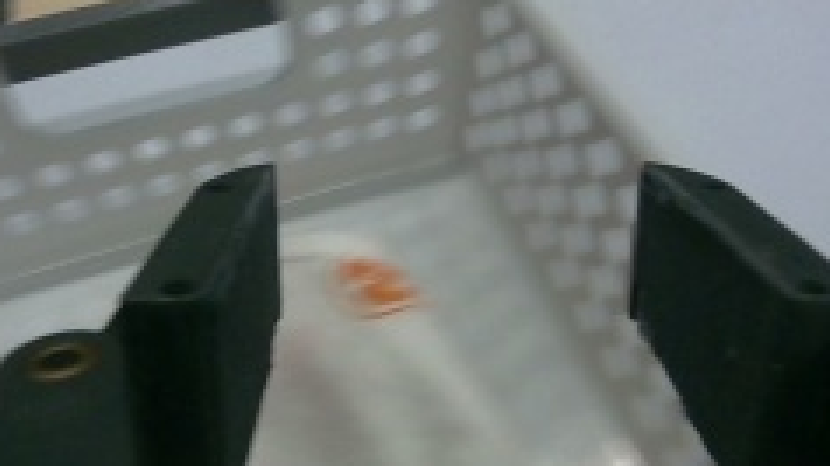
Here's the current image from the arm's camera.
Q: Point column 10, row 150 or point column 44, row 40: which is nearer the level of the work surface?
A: point column 10, row 150
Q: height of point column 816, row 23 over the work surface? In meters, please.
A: 0.000 meters
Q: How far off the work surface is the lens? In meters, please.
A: 0.205 meters
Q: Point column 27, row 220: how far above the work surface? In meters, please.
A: 0.022 meters
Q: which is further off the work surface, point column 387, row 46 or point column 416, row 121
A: point column 387, row 46
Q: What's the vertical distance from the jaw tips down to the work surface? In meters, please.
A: 0.117 meters
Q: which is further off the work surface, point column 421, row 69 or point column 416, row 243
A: point column 421, row 69
